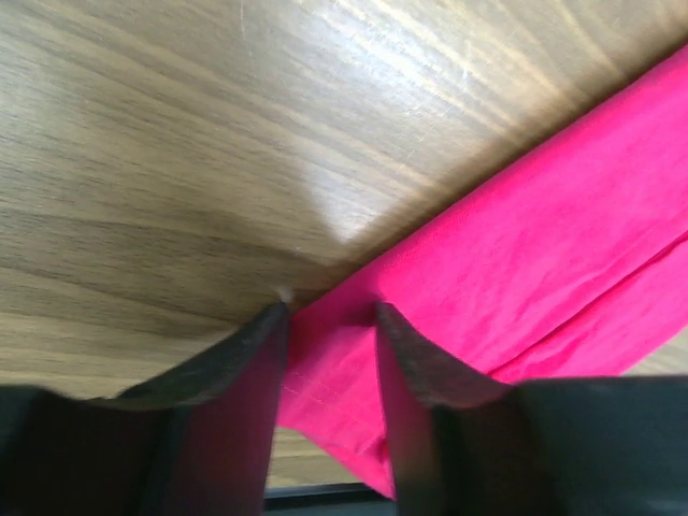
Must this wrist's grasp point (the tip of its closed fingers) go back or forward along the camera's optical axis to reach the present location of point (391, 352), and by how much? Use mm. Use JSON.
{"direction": "back", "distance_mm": 50}

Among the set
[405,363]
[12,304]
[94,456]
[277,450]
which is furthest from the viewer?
[277,450]

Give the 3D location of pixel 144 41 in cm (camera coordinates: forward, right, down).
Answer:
(9.4, -4.6, -5.0)

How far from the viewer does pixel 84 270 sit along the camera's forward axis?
116 mm

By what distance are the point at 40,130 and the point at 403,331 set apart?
0.326 feet

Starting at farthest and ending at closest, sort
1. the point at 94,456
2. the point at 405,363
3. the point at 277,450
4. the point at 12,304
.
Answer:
the point at 277,450 > the point at 12,304 > the point at 405,363 > the point at 94,456

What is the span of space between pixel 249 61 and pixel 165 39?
20 mm

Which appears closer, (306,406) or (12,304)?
(12,304)

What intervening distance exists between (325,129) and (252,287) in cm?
5.7

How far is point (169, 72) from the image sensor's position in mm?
99

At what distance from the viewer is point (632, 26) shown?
0.146 metres

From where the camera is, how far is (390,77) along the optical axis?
0.399 ft

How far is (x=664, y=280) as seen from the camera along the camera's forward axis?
233 mm

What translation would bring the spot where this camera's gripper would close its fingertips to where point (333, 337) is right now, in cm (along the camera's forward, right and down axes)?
(0.9, 0.1, 1.1)

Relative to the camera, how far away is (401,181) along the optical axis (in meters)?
0.142

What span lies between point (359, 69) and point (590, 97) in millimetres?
96

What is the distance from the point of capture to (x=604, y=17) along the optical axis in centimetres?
13.9

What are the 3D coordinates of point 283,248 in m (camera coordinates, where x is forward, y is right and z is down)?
(0.138, -0.021, -0.005)

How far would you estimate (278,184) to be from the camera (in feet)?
0.411

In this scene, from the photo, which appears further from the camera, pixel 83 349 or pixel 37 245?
pixel 83 349

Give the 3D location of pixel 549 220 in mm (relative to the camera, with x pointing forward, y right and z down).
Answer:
(173, 84, -18)

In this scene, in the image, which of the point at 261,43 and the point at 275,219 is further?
the point at 275,219

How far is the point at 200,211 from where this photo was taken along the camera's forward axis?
120mm

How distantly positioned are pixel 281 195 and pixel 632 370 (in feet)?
1.013

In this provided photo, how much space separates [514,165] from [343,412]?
0.407ft

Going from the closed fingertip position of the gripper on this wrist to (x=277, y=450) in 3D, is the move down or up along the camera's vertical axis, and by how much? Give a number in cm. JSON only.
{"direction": "down", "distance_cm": 7.0}

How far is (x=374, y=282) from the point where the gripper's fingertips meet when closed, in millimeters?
19
